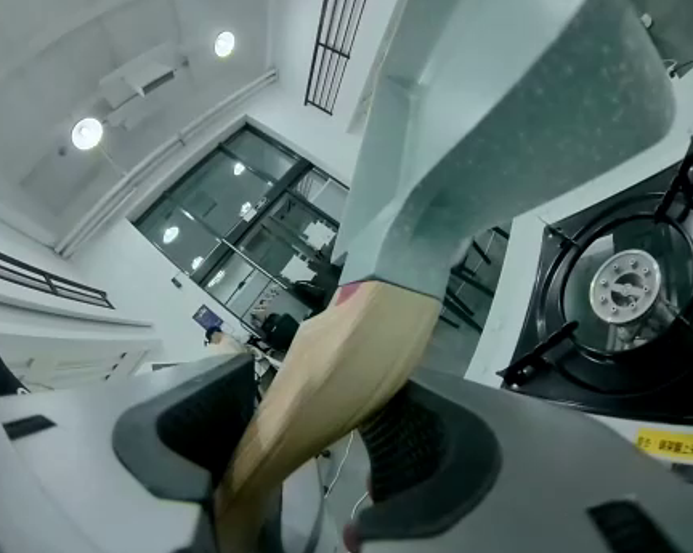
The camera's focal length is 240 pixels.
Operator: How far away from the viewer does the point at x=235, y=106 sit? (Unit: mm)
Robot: about 4354 mm
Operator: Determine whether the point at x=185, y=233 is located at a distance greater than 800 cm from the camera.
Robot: no
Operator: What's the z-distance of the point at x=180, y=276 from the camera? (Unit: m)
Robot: about 3.571 m
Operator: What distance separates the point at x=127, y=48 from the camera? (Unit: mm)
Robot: about 1958 mm
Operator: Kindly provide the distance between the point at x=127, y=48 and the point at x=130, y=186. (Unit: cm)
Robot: about 262.2 cm
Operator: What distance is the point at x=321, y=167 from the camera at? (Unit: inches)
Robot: about 194.9 in
